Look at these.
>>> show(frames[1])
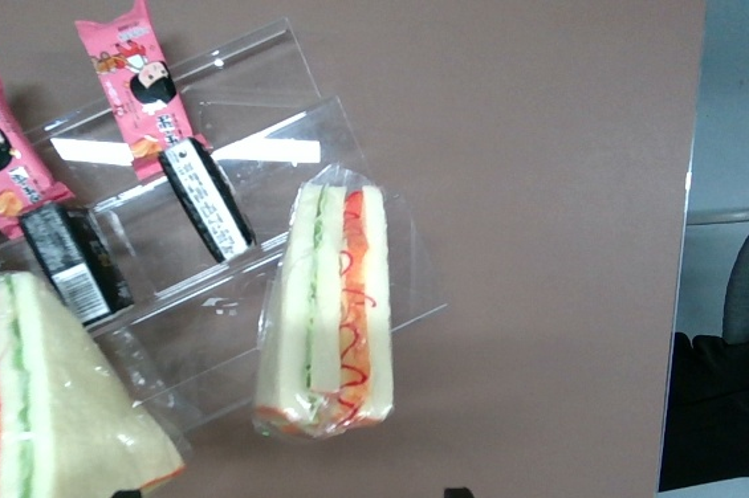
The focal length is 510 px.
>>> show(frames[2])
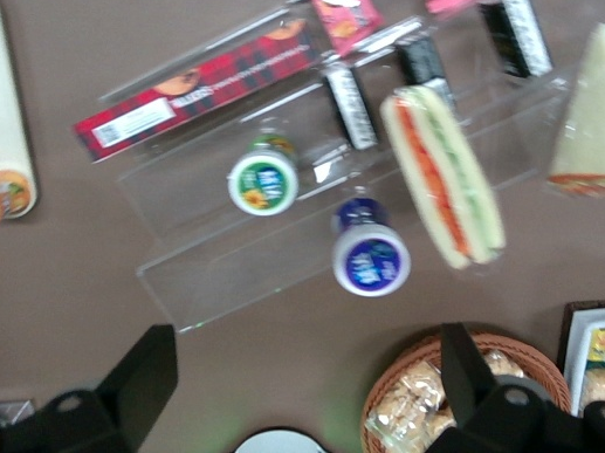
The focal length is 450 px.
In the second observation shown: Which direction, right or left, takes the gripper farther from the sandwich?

left

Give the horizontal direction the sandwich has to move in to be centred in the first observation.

right

